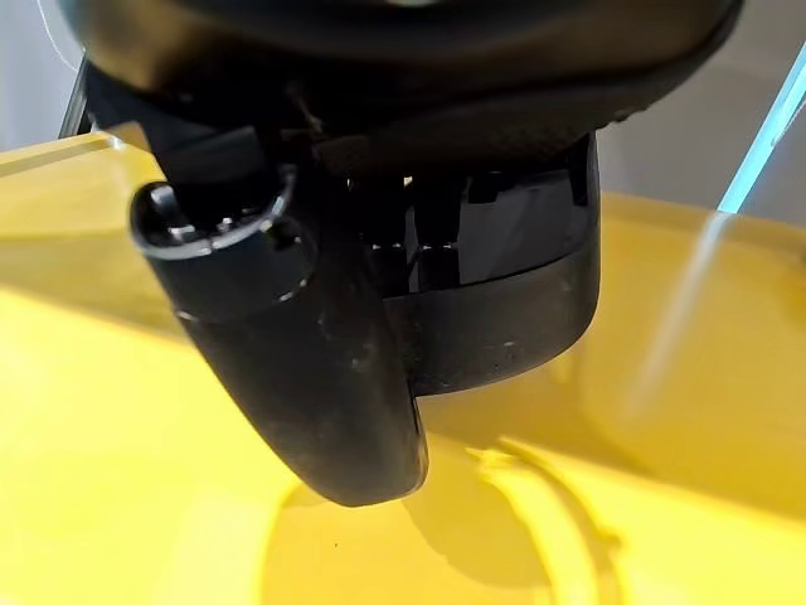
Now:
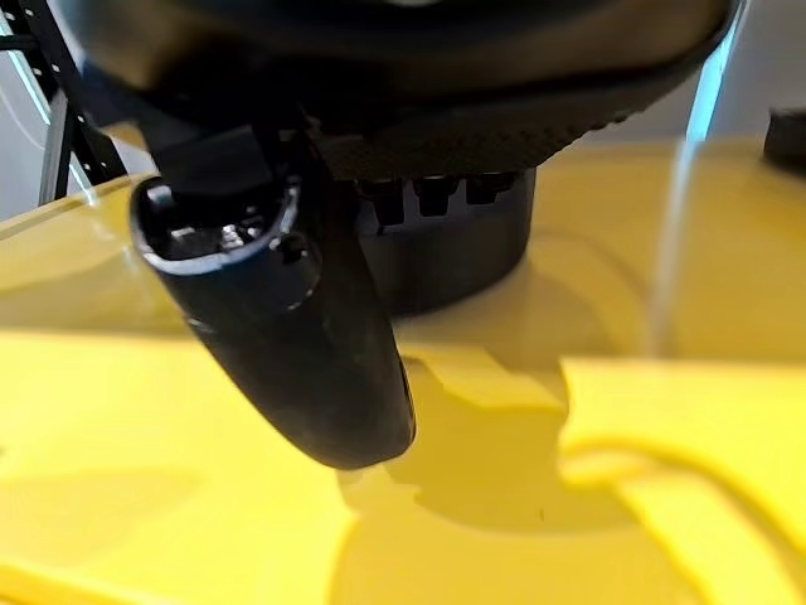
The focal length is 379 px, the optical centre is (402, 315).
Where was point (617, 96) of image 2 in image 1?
on the gripper
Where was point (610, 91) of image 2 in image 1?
on the gripper
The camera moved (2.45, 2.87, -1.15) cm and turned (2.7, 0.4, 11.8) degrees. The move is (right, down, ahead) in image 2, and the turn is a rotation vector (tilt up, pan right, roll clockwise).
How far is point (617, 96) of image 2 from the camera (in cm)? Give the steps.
In image 1: it moves with the camera, so can't triangulate
Depth by eye ~ 5.4 cm
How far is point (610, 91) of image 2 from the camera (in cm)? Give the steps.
In image 1: it moves with the camera, so can't triangulate
Depth by eye ~ 5.3 cm
